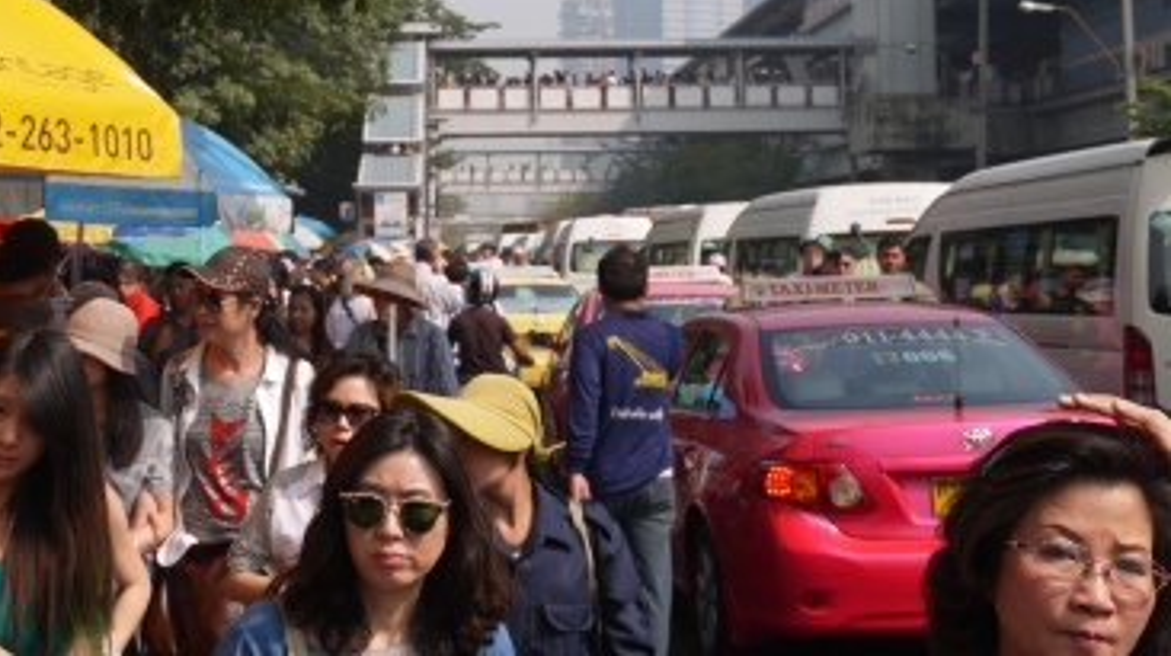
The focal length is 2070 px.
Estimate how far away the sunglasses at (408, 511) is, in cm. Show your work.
Edges: (339, 498), (449, 508)
Real size ≈ 14.3 cm
Apparent size = √((449 - 339)² + (508 - 498)²) = 110 px
Distance = focal length · real size / apparent size = 2070 · 14.3 / 110 = 269.1 cm
